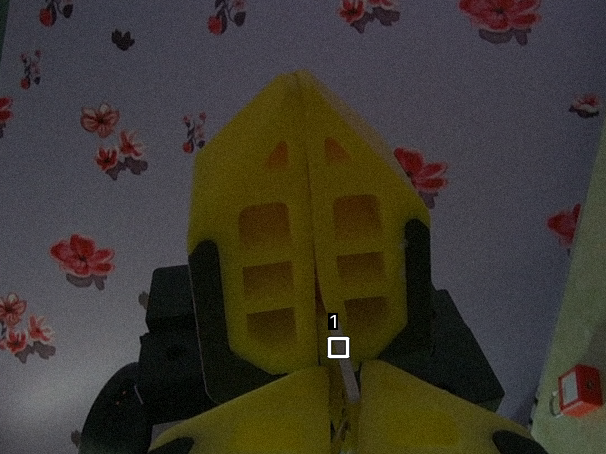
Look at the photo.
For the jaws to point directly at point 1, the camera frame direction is up.
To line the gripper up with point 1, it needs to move 0.001 m left.
